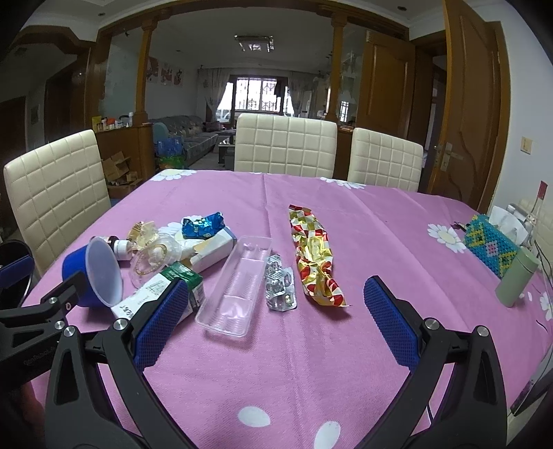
**Question:** For pixel column 216, row 47 and the pink tablecloth near column 311, row 362, which is farther from the camera? Answer in JSON.
**Answer:** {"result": "pixel column 216, row 47"}

**Question:** For pixel column 139, row 134 and pixel column 334, row 202, which is farther from the camera? Answer in JSON.
**Answer:** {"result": "pixel column 139, row 134"}

**Question:** For pixel column 178, row 258 and pixel column 288, row 178, which is farther from the camera? Answer in JSON.
**Answer:** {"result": "pixel column 288, row 178"}

**Question:** For pixel column 139, row 116 and pixel column 352, row 185, which is farther from the camera? Answer in JSON.
**Answer:** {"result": "pixel column 139, row 116"}

**Question:** Length of the straight line joining the pink tablecloth near column 311, row 362 and pixel column 139, row 116, in centimetres? Answer in JSON.
**Answer:** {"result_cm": 254.4}

**Question:** How far is pixel column 139, row 134 located from pixel column 288, row 178, in centimetres? Answer in JSON.
**Answer:** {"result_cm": 203.3}

